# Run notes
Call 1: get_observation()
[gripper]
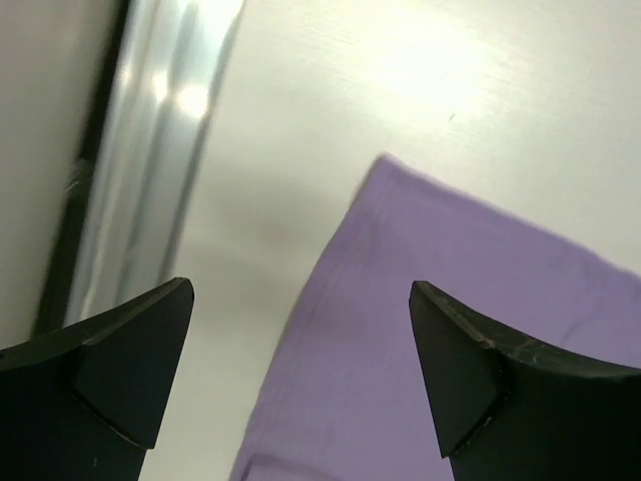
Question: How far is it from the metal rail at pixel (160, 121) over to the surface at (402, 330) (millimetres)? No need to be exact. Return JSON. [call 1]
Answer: {"answer_mm": 228}

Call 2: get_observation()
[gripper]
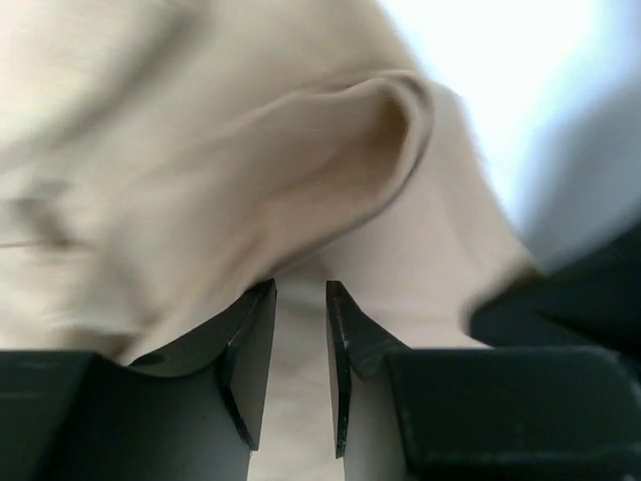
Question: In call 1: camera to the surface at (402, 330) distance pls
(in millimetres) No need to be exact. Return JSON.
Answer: {"answer_mm": 296}

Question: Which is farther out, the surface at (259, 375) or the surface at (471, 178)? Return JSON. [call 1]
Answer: {"answer": "surface at (259, 375)"}

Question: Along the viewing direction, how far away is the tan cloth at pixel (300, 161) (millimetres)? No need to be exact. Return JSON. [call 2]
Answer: {"answer_mm": 138}

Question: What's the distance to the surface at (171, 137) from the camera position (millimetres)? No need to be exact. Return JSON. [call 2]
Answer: {"answer_mm": 127}

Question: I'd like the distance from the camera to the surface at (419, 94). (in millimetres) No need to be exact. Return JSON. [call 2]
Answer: {"answer_mm": 132}

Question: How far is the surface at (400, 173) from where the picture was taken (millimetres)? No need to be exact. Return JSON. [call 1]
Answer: {"answer_mm": 262}

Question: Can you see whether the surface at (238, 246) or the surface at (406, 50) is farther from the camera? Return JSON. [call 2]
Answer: {"answer": "surface at (238, 246)"}

